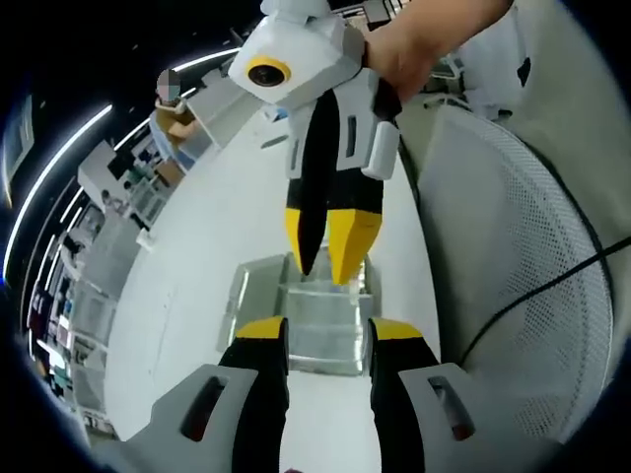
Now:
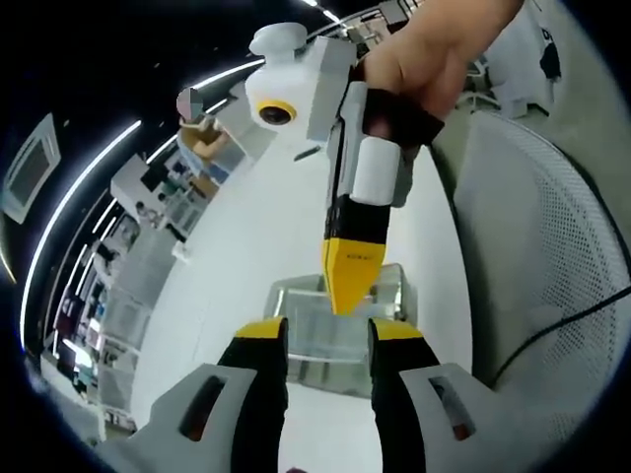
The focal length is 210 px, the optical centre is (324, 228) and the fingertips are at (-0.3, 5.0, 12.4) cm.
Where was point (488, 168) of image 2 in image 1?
[451, 158]
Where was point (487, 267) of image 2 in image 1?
[448, 248]
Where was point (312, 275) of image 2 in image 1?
[276, 255]
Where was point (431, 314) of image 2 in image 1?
[395, 293]
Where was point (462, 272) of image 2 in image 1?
[425, 254]
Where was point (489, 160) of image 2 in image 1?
[452, 150]
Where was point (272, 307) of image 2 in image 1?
[238, 290]
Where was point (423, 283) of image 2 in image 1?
[386, 263]
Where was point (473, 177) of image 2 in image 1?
[436, 167]
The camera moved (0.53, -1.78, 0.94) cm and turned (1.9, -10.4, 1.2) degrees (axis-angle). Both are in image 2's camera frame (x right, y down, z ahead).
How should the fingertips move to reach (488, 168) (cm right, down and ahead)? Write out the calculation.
In image 1: (451, 158)
Lens distortion: too large to triangulate
Estimated depth ≈ 18.8 cm
Right of the camera ≈ 19.8 cm
Down from the camera ≈ -7.2 cm
From the fingertips = (right, down, depth) - fingertips = (19.8, -7.2, 18.8) - (-0.3, 5.0, 12.4) = (20.1, -12.2, 6.4) cm
Is that point where the fingertips would close? no
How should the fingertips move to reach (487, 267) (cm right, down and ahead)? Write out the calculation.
In image 1: (448, 248)
Lens distortion: too large to triangulate
Estimated depth ≈ 20.5 cm
Right of the camera ≈ 20.8 cm
Down from the camera ≈ 5.0 cm
From the fingertips = (right, down, depth) - fingertips = (20.8, 5.0, 20.5) - (-0.3, 5.0, 12.4) = (21.1, 0.0, 8.1) cm
Is that point where the fingertips would close? no
